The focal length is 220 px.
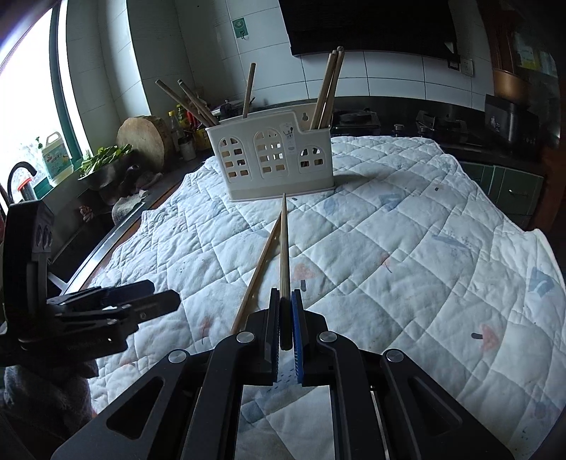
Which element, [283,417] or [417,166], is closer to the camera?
[283,417]

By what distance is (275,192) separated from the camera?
36.6cm

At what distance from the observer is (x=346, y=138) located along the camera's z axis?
22.87 inches

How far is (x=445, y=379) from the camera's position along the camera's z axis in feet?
0.355

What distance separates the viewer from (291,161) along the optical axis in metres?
0.328

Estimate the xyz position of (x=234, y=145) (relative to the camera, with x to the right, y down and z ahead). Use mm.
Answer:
(-75, -152, 318)

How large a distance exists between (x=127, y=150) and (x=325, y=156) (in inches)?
32.45

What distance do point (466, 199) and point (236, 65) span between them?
4.129 feet

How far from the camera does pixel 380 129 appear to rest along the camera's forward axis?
731 mm

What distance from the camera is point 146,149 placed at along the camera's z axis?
0.724 m

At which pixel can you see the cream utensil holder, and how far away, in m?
(272, 159), 0.328 m

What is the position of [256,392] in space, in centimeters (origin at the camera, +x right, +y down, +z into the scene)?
(-2.0, 11.8, 14.0)

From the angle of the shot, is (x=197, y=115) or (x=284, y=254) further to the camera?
(x=197, y=115)

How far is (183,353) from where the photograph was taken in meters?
0.067

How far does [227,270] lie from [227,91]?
1223 mm

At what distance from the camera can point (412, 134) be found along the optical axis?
0.661 meters

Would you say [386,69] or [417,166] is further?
[386,69]

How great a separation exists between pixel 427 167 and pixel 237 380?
494 millimetres
